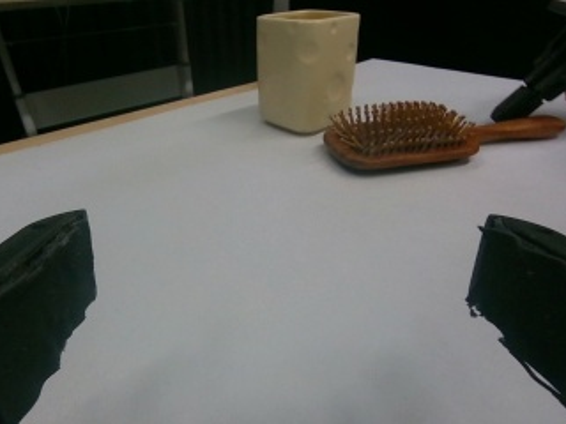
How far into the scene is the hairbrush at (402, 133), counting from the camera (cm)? 33.6 centimetres.
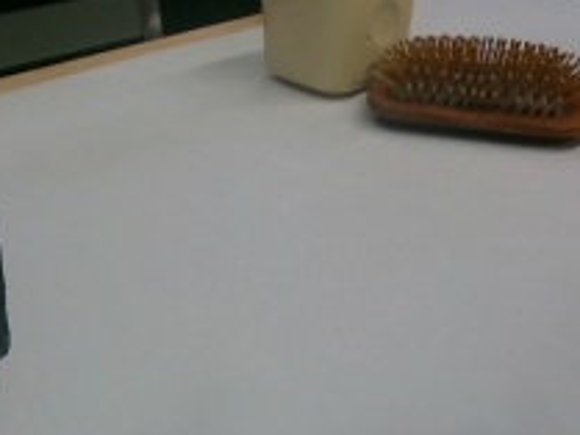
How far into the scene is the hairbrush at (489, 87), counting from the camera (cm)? 33.8 centimetres.
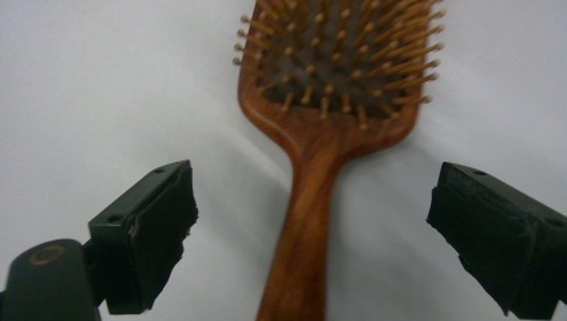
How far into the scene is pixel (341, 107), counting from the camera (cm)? 12.0 centimetres.
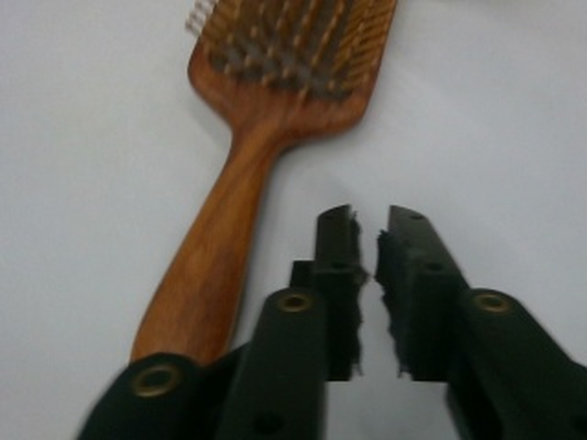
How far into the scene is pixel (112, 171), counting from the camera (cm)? 17.9 centimetres.
